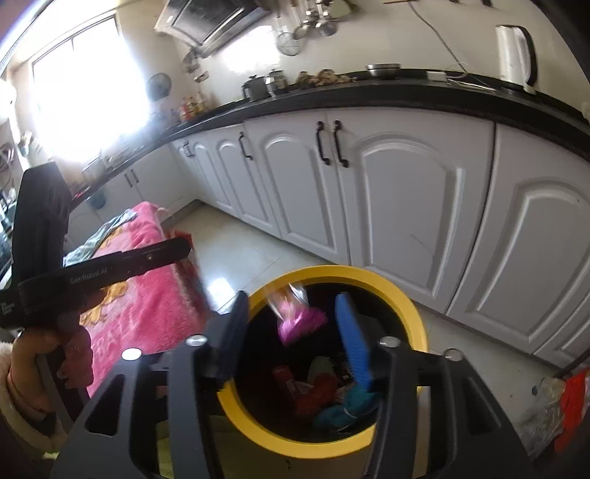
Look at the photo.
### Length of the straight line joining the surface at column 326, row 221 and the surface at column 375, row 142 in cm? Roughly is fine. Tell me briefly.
Straight line: 37 centimetres.

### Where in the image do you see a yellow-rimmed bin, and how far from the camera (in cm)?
column 408, row 312, 25 centimetres

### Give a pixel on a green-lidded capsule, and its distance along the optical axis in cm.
The camera can't see the green-lidded capsule from here.

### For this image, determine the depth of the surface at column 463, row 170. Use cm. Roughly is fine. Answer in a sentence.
That's 34 centimetres.

